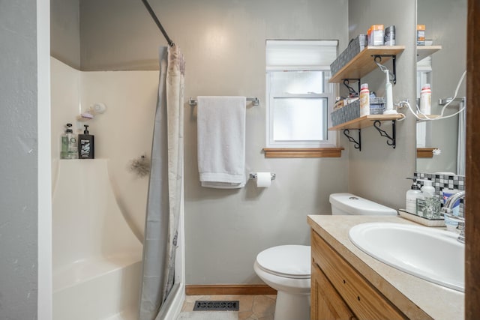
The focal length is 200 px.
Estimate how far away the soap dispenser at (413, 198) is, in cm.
94.5
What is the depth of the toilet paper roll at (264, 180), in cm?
150.8
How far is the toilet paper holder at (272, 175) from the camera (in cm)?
156.2
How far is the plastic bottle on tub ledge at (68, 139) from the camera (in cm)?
153.4
